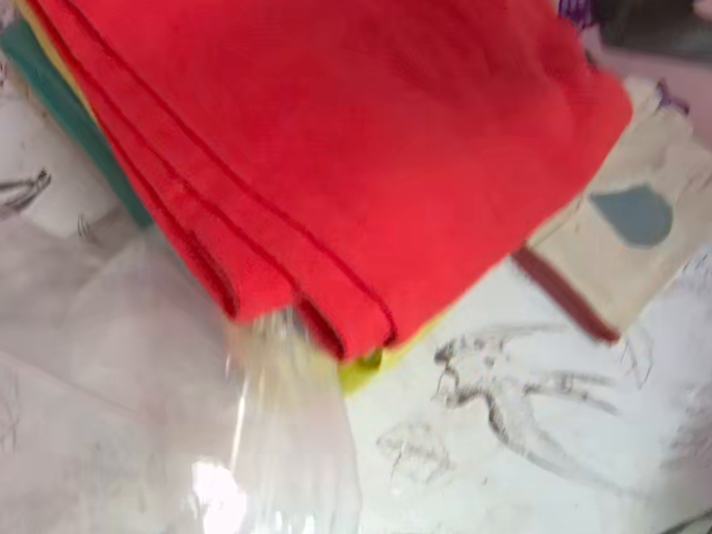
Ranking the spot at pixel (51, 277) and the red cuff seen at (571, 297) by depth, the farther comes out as the red cuff seen at (571, 297).
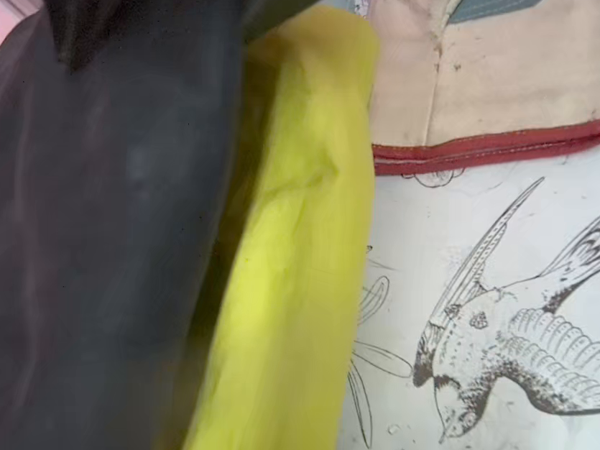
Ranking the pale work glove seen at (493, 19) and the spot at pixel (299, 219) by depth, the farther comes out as the pale work glove seen at (493, 19).
